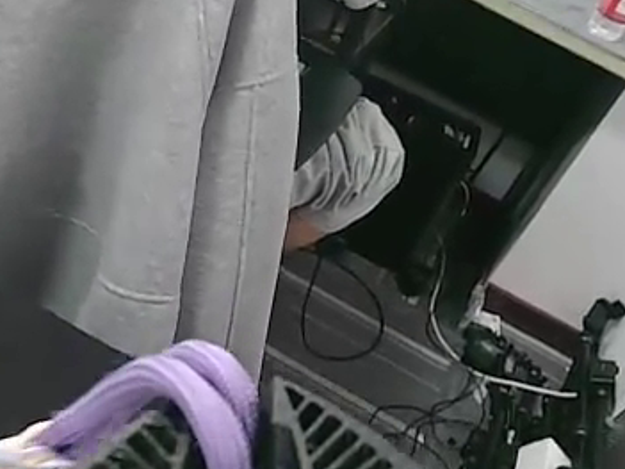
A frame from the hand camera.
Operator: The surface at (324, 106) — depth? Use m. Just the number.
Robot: 1.085
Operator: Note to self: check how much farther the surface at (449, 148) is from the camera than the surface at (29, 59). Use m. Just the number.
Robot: 1.143
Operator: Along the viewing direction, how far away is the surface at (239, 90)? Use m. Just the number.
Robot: 0.640
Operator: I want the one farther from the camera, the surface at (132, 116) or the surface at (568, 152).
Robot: surface at (568, 152)
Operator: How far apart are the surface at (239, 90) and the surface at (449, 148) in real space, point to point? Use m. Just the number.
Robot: 1.190
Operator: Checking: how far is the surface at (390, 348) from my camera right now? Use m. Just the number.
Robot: 1.739
